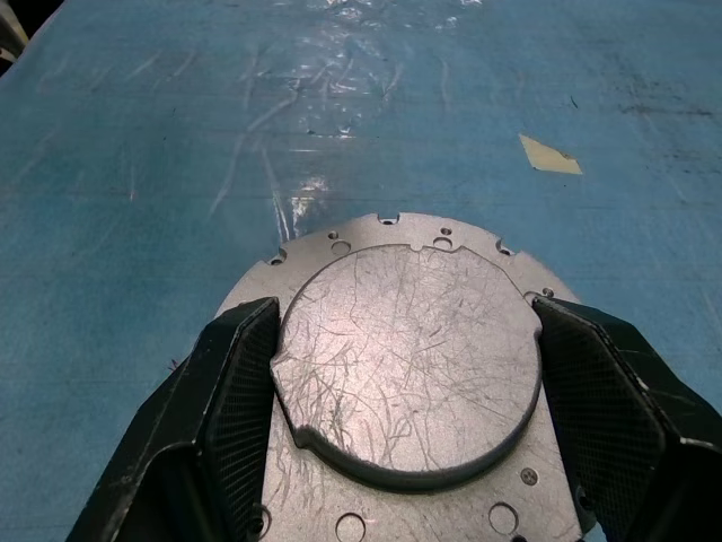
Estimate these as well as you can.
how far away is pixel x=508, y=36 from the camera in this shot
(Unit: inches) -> 11.9 in
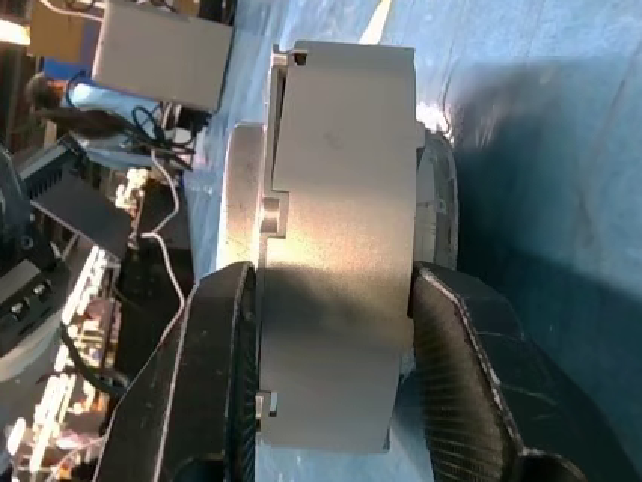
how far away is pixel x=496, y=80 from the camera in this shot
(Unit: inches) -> 5.6 in
